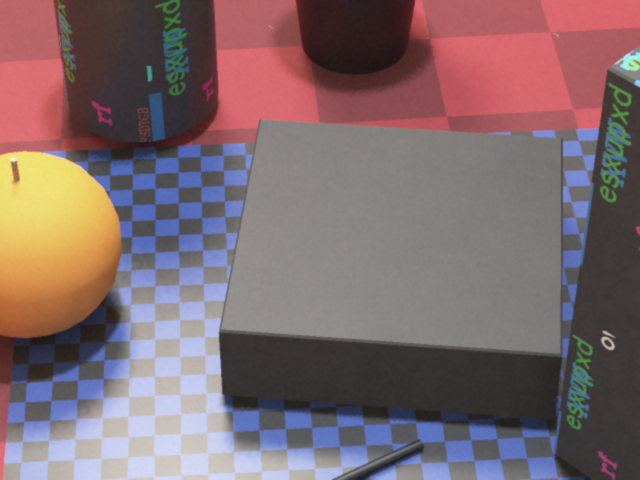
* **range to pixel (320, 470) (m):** 0.650
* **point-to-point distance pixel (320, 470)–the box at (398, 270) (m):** 0.081
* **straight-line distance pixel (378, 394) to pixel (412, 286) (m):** 0.042
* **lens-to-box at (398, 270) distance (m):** 0.673
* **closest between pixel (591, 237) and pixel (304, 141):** pixel (591, 237)
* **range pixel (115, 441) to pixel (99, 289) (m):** 0.058
